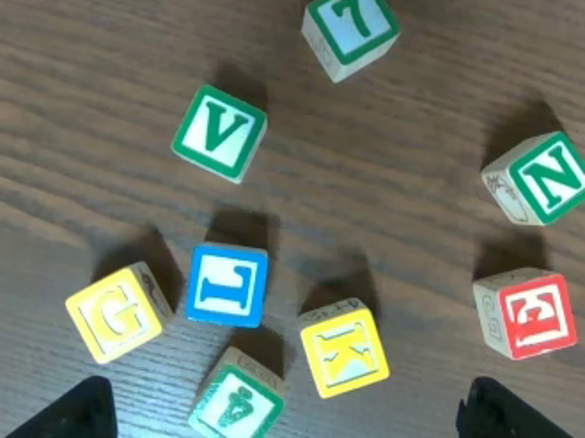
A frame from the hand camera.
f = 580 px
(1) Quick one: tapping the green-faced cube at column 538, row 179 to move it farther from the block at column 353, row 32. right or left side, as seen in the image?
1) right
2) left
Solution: 2)
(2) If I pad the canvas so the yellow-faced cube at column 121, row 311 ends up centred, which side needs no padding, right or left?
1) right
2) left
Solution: 1)
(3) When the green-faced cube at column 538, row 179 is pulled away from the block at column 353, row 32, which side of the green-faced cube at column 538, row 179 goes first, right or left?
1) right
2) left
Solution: 1)
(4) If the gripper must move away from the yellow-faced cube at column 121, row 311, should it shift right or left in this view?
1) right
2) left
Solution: 1)
